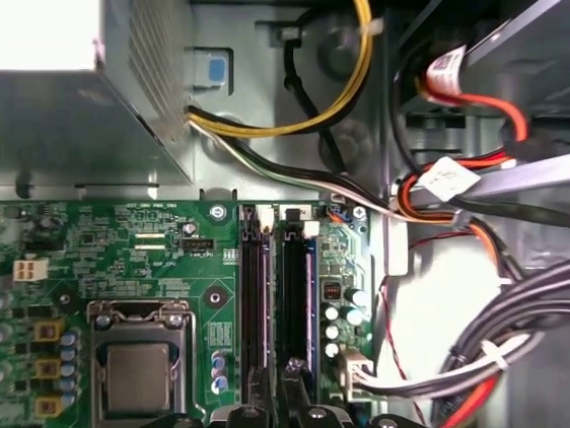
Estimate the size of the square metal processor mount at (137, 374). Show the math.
Real size ~ 3.4 cm
Edges: (137, 344), (139, 413)
Size in the image = sqrt((139 - 137)**2 + (413 - 344)**2) = 69 px
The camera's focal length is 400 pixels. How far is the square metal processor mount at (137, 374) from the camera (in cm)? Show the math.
Depth = focal length * real size / size in the image = 400 * 3.4 / 69 = 19.7 cm
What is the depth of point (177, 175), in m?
0.182
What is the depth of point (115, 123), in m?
0.095
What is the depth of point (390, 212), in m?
0.198
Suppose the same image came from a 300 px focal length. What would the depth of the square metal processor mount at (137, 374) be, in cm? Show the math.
Depth = focal length * real size / size in the image = 300 * 3.4 / 69 = 14.8 cm
